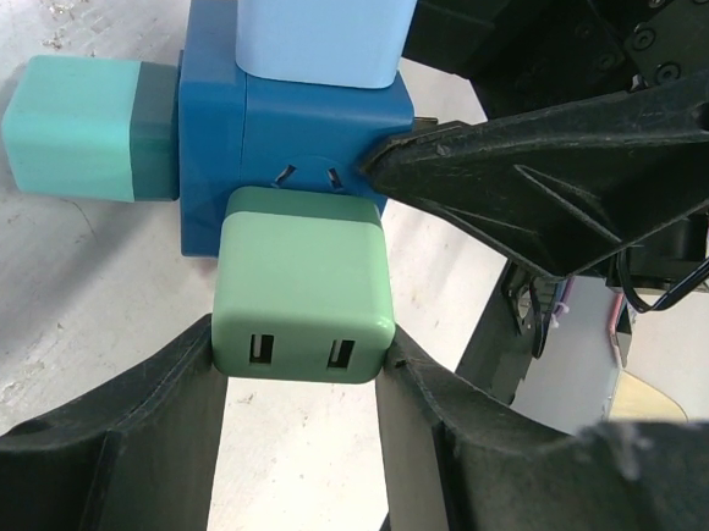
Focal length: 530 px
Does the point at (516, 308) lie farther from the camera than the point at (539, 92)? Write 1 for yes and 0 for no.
1

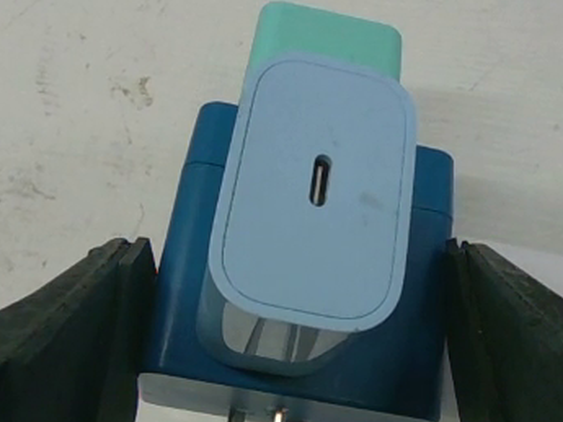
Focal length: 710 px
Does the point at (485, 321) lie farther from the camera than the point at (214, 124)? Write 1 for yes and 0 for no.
0

